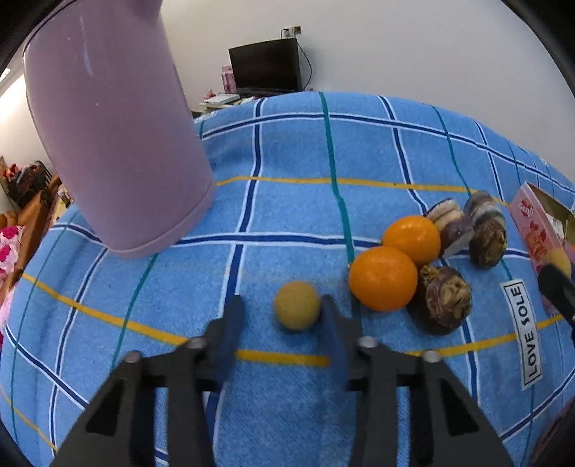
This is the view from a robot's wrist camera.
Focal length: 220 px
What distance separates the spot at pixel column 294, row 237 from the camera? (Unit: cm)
About 15.6 centimetres.
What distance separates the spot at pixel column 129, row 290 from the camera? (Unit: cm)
About 14.1 centimetres.
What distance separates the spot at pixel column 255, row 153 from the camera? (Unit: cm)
About 22.2 centimetres.
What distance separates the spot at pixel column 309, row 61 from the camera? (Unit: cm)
About 115.9 centimetres.
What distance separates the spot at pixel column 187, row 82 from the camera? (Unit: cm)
About 236.7 centimetres.
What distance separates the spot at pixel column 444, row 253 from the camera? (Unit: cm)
About 12.7 centimetres.
